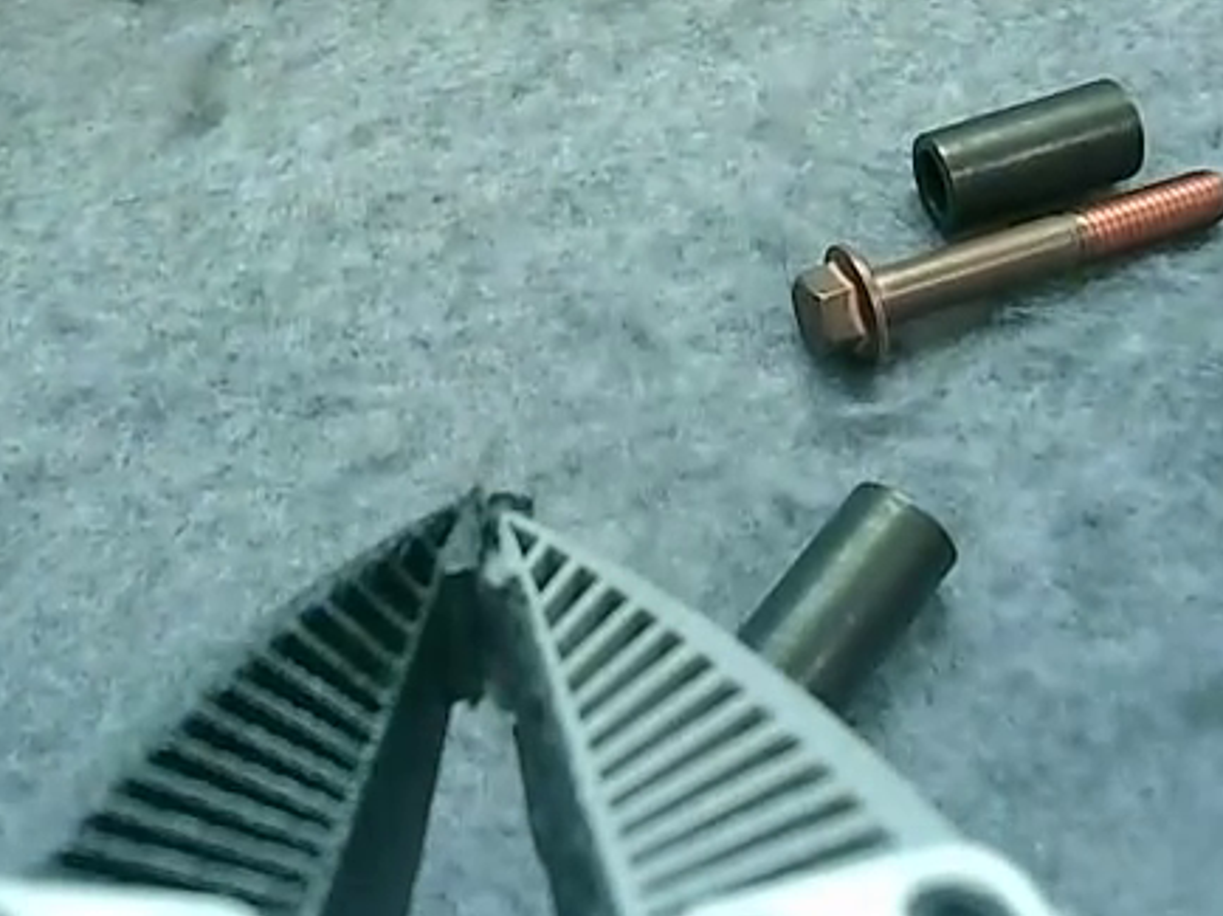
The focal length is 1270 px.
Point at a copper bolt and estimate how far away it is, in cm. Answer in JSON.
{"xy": [849, 302], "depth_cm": 20.3}
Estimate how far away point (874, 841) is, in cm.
8.3
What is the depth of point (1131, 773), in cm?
17.2
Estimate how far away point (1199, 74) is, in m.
0.23
